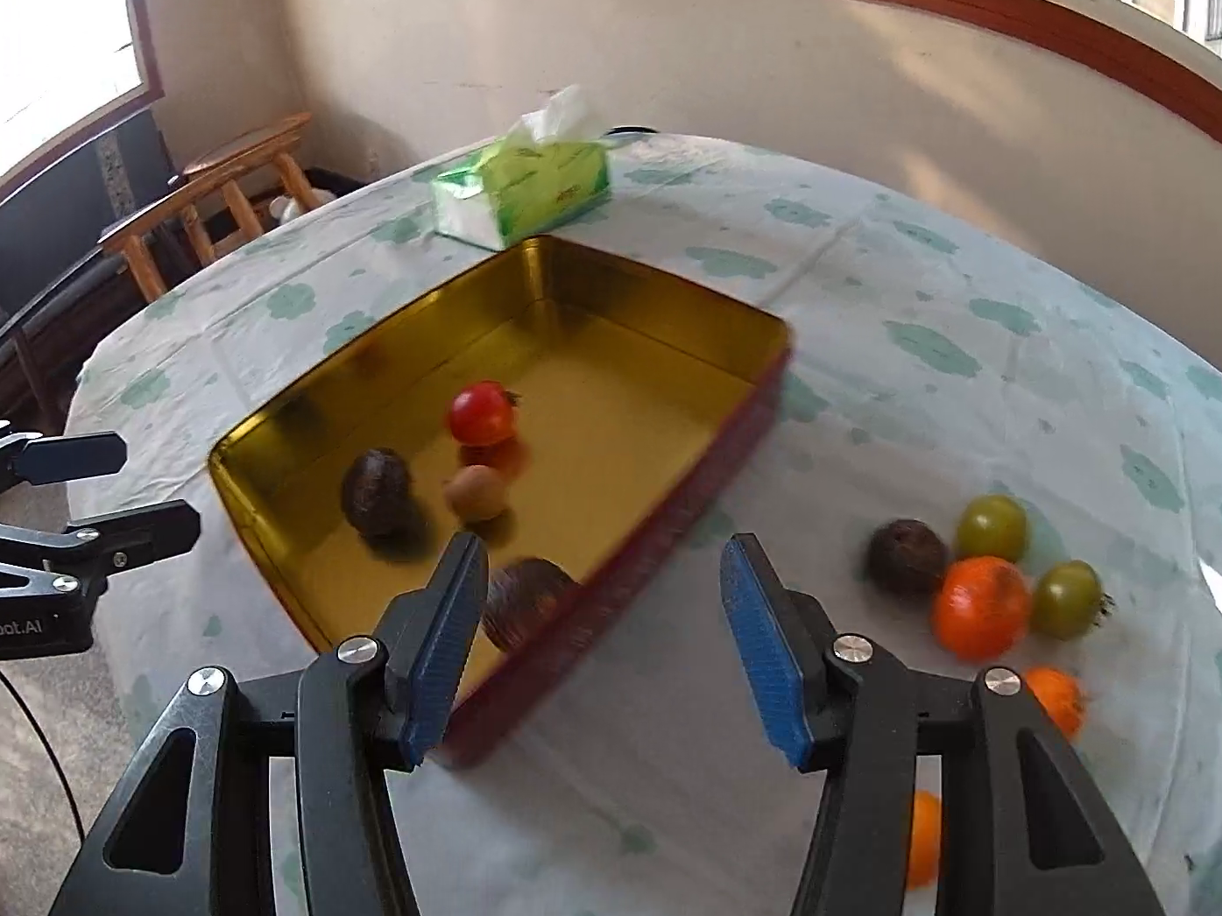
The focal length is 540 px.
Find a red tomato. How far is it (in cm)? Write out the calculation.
Pixel: (482, 410)
Edge pixels: (481, 382), (481, 447)
Size in the image = 447 - 382 = 65 px
True size ~ 3.1 cm
Depth = focal length * true size / size in the image = 540 * 3.1 / 65 = 25.8 cm
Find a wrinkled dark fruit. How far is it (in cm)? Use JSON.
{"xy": [530, 588], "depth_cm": 17.7}
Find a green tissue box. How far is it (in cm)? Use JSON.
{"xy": [506, 193], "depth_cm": 38.4}
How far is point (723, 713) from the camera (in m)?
0.167
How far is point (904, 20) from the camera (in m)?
0.490
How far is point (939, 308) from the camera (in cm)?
33.4
